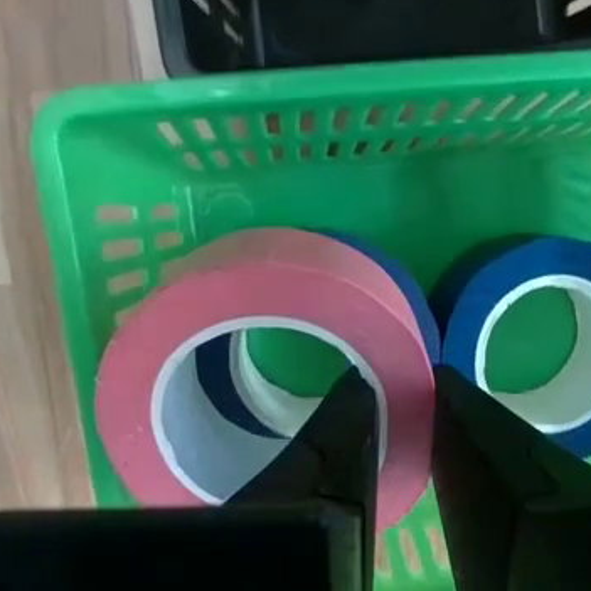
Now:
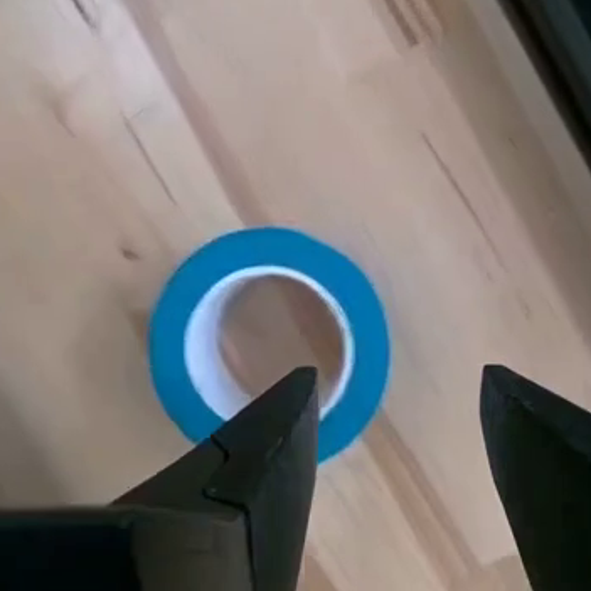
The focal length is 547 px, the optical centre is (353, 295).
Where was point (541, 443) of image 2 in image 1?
on the gripper
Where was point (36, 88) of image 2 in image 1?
out of view
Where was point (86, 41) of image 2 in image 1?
out of view
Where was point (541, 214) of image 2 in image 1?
out of view
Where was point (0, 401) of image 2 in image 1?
out of view
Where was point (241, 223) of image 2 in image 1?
out of view
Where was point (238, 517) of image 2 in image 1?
on the gripper
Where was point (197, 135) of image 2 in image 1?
out of view
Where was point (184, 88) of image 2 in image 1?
out of view
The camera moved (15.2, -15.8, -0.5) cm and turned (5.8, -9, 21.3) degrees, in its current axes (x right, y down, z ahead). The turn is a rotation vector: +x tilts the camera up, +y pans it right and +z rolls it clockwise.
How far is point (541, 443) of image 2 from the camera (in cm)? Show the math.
Same point in image 1: it moves with the camera, so can't triangulate
Depth ≈ 7.9 cm
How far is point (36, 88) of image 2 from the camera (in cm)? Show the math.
Same point in image 1: out of view, so can't triangulate
Depth ≈ 15.6 cm
